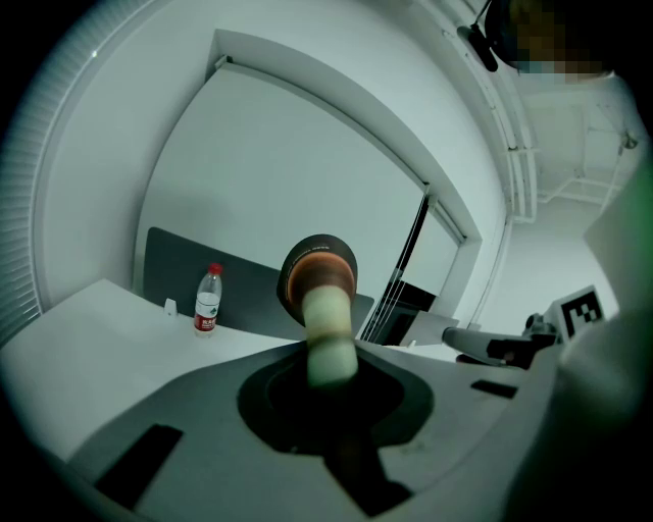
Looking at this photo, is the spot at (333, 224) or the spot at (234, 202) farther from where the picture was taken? The spot at (333, 224)
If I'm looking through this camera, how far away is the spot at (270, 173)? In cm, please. 51.3 centimetres
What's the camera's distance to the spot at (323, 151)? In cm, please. 56.1 centimetres
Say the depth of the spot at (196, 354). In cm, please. 28.2 centimetres
